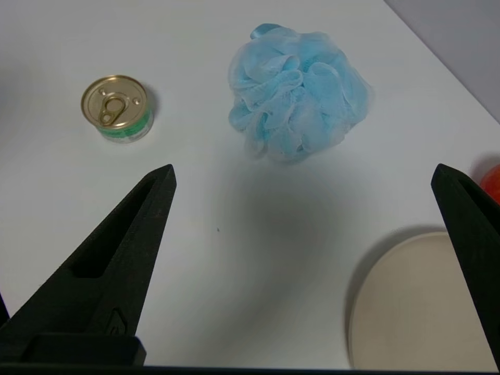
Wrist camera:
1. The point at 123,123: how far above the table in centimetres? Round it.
4 cm
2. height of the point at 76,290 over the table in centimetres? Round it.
27 cm
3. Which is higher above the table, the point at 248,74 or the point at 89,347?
the point at 89,347
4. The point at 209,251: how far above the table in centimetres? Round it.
0 cm
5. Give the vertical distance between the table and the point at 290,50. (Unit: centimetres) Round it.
12 cm
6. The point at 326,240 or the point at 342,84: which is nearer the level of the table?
the point at 326,240
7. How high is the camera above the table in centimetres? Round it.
35 cm
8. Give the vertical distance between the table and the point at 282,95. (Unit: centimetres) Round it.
10 cm
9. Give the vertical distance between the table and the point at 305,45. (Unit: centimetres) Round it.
12 cm
